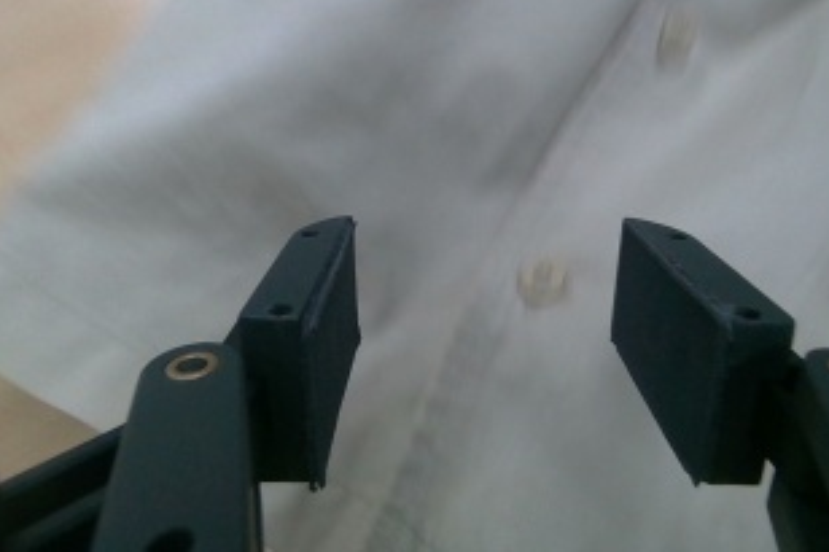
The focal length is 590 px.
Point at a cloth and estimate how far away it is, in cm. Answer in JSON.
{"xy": [496, 76], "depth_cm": 17.2}
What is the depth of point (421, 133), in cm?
16.6
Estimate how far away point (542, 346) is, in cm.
12.9
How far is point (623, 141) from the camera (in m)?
0.169
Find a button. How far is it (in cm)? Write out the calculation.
Location: (545, 278)
Edges: (518, 282), (566, 282)
Size in the image = 566 - 518 = 48 px
Real size ≈ 1.2 cm
Depth = focal length * real size / size in the image = 590 * 1.2 / 48 = 14.8 cm
